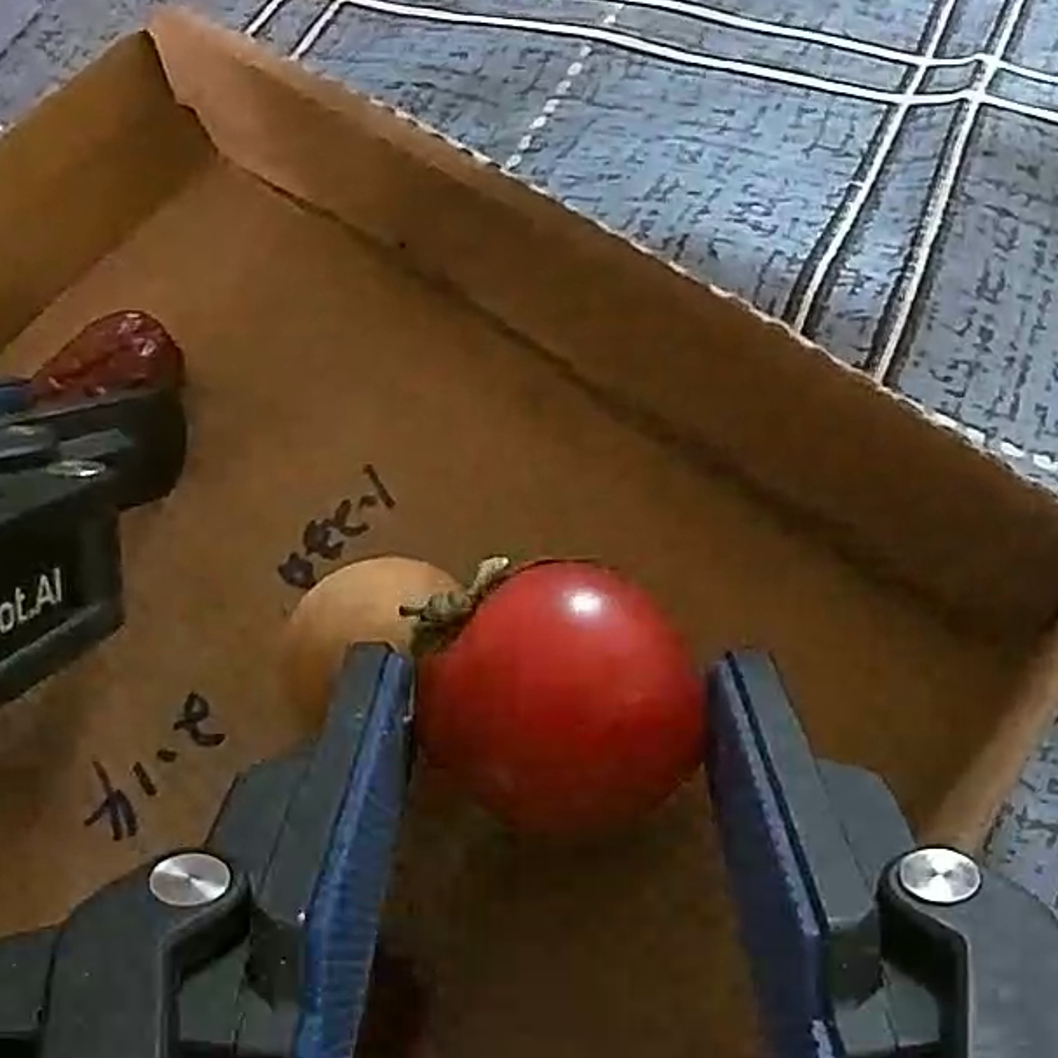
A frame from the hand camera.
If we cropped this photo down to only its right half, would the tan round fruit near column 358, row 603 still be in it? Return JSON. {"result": "no"}
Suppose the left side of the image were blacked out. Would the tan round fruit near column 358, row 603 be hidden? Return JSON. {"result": "yes"}
